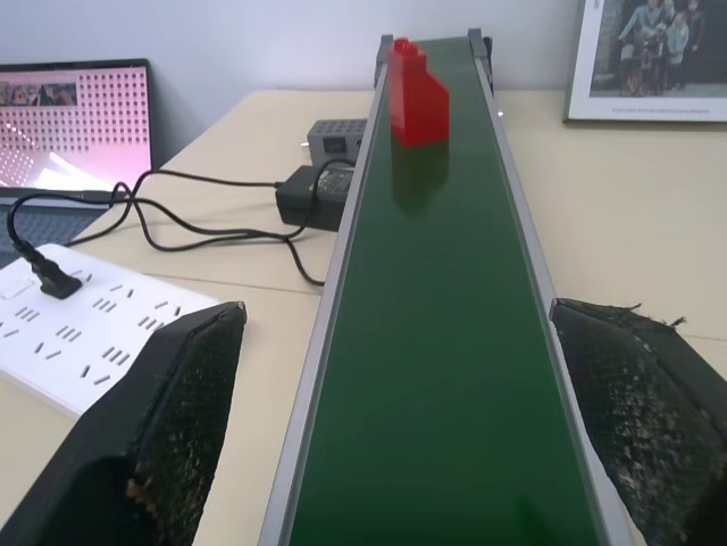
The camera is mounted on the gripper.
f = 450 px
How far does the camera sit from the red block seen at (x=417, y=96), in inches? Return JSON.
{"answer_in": 11.6}

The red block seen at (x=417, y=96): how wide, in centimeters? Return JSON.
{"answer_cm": 3.9}

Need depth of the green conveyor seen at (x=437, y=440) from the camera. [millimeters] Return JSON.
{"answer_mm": 144}

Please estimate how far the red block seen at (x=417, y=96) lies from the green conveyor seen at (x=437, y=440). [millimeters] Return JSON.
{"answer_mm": 228}

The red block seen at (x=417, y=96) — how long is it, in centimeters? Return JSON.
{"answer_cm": 6.4}

